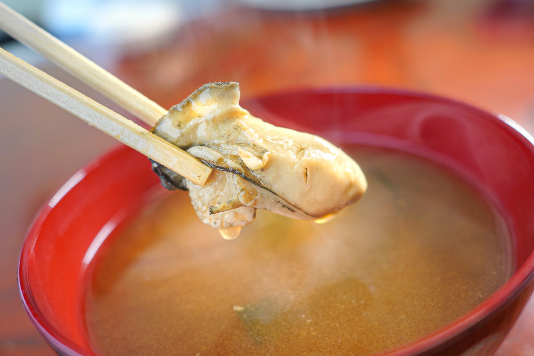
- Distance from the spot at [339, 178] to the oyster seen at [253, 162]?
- 2.2 centimeters.
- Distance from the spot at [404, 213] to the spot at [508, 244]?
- 3.2 centimeters.
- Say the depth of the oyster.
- 16.3 centimeters.
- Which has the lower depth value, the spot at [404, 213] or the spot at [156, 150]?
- The spot at [156, 150].
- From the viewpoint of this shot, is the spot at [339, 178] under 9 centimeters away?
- No.
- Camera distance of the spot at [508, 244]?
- 18.9 centimeters.
